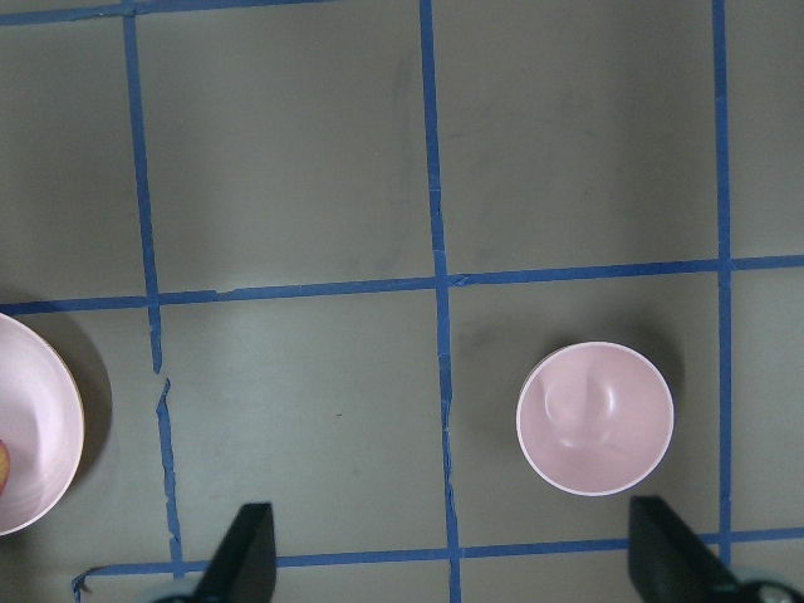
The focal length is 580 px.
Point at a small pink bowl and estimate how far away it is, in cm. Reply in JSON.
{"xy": [596, 402], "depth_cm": 49.5}
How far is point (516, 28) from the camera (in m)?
0.470
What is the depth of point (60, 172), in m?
0.485
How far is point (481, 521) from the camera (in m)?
0.513
